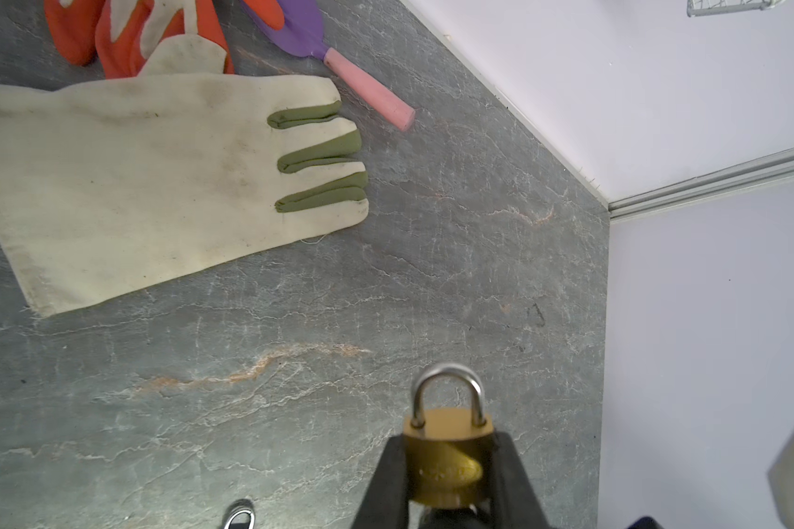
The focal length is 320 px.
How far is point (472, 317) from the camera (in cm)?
42.2
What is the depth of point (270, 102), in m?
0.274
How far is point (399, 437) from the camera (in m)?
0.088
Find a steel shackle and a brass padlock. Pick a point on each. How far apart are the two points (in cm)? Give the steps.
Steel shackle: pixel (465, 374), depth ≈ 8.2 cm
Brass padlock: pixel (447, 435), depth ≈ 8.5 cm
Gap across the image ≈ 1.7 cm
Depth gap = 8.5 − 8.2 = 0.3 cm
Straight-line distance = √(gap across the image² + depth gap²) = √(1.7² + 0.3²) = 1.7 cm
